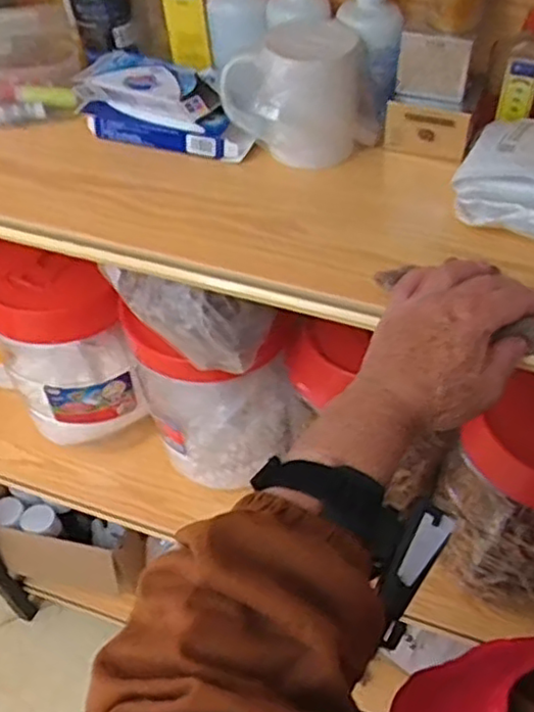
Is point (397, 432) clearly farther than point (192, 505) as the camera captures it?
No

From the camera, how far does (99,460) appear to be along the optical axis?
1.04 metres

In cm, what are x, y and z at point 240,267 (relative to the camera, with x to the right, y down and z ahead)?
(-2.0, -6.9, 55.1)

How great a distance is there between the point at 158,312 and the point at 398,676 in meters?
0.85

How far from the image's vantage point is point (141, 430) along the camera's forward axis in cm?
111.0

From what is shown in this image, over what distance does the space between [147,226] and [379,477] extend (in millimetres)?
322

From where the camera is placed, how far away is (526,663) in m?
0.28

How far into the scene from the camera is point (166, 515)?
95.7cm

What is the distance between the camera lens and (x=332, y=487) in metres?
0.36

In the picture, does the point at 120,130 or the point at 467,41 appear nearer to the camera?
the point at 467,41

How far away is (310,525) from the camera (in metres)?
0.33

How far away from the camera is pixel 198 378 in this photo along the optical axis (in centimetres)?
77.6

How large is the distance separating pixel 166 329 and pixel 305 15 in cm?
31.1

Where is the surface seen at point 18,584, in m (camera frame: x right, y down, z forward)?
(-0.505, 0.469, 1.377)

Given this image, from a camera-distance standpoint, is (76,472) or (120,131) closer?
(120,131)

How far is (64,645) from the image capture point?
1.46 metres

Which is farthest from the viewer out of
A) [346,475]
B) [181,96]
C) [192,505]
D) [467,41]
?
[192,505]

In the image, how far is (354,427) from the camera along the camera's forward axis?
0.38 m

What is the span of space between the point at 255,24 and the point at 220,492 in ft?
1.94

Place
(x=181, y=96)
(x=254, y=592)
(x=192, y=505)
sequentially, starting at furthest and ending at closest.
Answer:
(x=192, y=505), (x=181, y=96), (x=254, y=592)

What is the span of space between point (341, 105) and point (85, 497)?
0.65 meters

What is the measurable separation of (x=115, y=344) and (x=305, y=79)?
1.672 feet

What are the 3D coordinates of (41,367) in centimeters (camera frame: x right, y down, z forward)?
(-29.8, 1.8, 92.1)
